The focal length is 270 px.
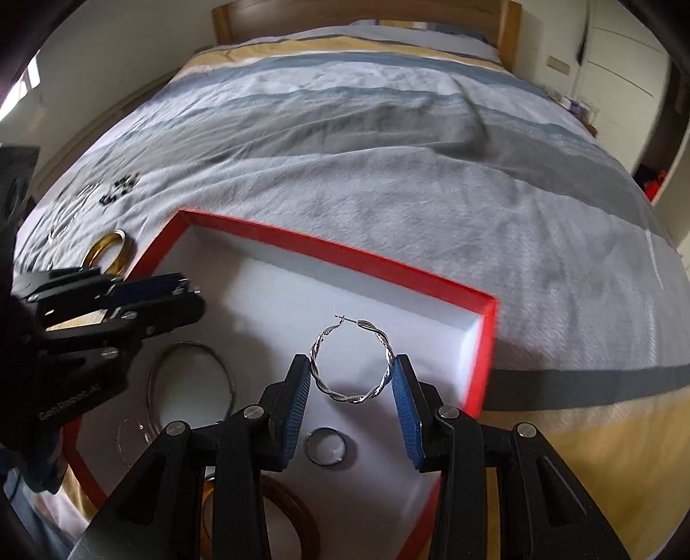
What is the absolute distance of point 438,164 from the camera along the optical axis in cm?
19.9

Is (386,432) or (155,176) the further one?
(155,176)

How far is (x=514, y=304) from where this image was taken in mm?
140

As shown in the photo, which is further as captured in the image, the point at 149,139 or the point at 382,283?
the point at 149,139

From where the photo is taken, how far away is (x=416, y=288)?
12.5cm

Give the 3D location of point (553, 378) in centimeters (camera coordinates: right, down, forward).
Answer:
(11.6, 4.8, 11.4)

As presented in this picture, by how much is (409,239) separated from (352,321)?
0.222 ft

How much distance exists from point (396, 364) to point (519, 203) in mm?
176

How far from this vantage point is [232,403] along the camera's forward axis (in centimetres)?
12.5

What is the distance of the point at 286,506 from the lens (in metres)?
0.09

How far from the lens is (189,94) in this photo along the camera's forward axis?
546mm

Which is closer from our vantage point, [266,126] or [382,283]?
[382,283]

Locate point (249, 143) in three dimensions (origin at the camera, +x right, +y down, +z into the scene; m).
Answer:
(-0.119, -0.176, 0.259)

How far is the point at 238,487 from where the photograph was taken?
45 mm

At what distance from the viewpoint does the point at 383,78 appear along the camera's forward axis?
40.3 cm

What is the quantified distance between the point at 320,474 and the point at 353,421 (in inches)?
1.28

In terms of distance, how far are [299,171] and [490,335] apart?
0.19 metres
